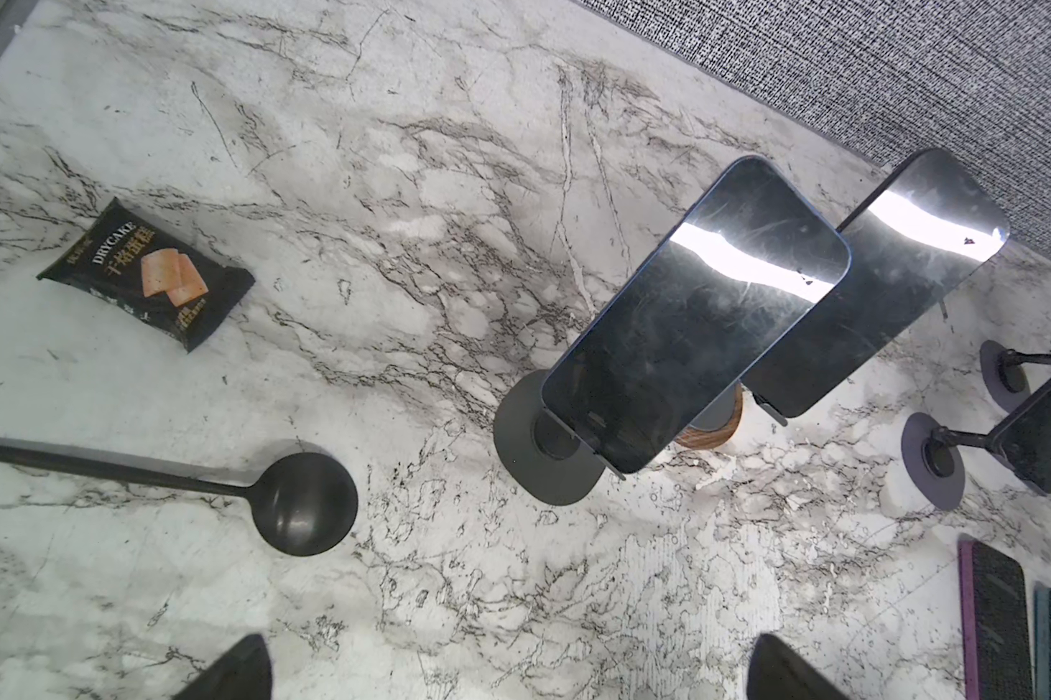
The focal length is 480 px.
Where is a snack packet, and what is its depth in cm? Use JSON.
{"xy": [134, 266], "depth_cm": 23.9}
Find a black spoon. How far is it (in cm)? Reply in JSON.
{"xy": [302, 496], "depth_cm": 23.9}
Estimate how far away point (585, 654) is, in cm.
28.7
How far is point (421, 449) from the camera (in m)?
0.284
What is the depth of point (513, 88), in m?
0.386
